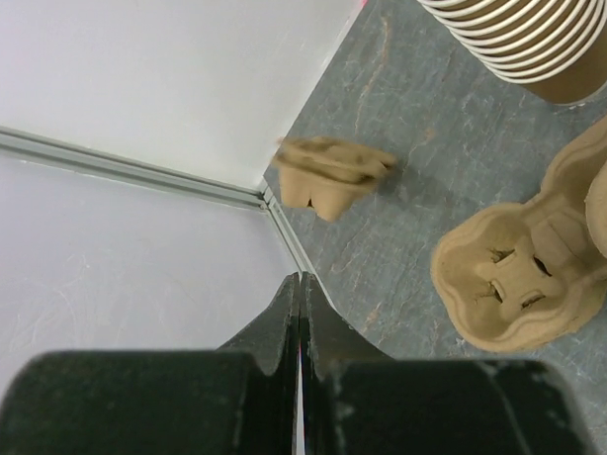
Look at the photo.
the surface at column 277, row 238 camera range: 75 centimeters.
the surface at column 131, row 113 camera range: 61 centimeters.
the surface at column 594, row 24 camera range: 27 centimeters.
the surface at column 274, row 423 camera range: 5 centimeters.
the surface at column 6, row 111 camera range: 54 centimeters.
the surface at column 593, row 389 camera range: 32 centimeters.
